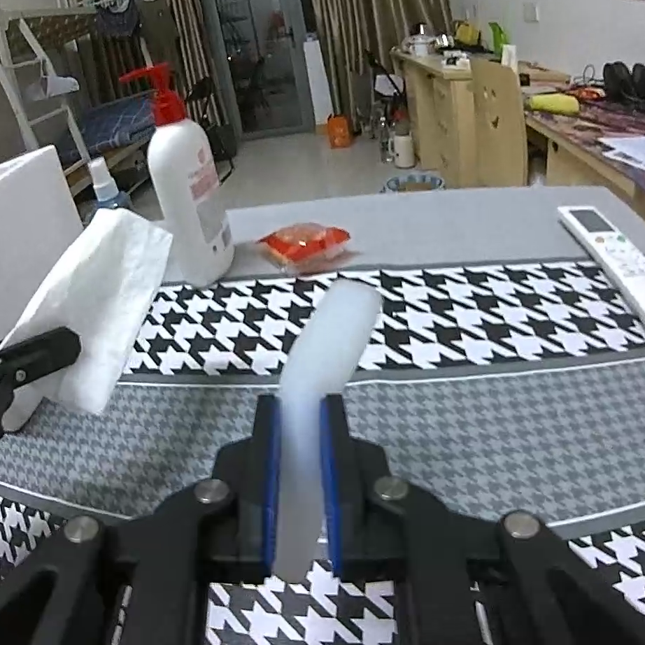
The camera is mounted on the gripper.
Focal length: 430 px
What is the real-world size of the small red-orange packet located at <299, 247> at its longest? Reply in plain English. End to end, the small red-orange packet located at <299, 247> spans about 7.5 cm.
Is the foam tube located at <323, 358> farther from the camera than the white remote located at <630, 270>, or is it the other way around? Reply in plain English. Seen from the camera, of the foam tube located at <323, 358> and the white remote located at <630, 270> the further one is the white remote.
